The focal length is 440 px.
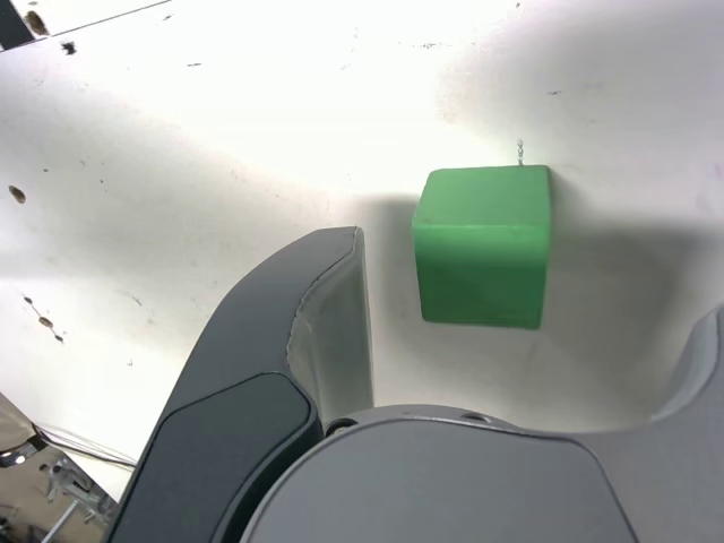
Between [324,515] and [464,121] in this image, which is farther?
[464,121]

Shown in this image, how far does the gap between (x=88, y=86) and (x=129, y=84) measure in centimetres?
2.1

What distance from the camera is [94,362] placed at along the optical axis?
33.2 centimetres

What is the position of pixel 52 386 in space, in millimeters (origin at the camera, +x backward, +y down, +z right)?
(-381, 99, -267)

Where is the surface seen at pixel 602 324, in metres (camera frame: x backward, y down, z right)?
(-0.181, 0.021, 0.101)

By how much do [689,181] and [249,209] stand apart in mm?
165

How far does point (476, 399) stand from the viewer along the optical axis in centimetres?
23.3

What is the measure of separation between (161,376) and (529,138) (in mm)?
286

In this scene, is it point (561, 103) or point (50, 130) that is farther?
point (50, 130)

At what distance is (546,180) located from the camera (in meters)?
0.139

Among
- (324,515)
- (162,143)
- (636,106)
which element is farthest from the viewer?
(162,143)

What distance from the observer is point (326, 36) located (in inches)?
5.65

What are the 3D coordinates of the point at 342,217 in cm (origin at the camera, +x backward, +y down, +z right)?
(-18.6, -2.3, -0.7)

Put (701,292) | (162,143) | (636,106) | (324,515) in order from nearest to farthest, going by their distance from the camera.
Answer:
(324,515)
(636,106)
(701,292)
(162,143)

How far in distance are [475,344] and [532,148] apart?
0.320ft

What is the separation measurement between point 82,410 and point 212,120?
345mm

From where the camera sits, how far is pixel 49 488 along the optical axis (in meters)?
2.828

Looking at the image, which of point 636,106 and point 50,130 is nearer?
point 636,106

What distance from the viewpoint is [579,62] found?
12.8 cm

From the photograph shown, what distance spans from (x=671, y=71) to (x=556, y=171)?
0.132 feet

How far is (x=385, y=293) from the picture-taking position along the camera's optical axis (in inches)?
8.09

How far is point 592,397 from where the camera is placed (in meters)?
0.208

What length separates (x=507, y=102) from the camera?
14.0 cm
